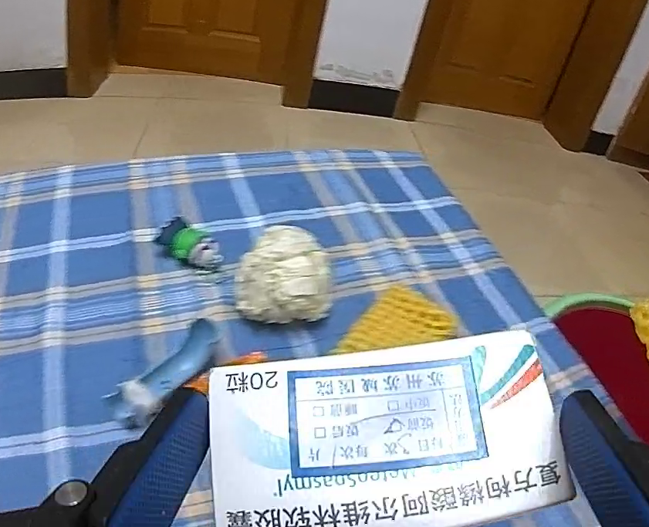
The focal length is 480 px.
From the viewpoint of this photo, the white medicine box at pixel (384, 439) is 10.6 cm away.
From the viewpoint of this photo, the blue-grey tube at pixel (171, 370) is 24.4 cm away.
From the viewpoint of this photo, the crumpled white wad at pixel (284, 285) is 26.6 cm away.
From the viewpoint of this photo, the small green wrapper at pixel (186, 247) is 31.0 cm away.
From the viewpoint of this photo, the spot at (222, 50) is 182.4 cm away.
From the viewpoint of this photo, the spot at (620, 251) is 144.9 cm away.
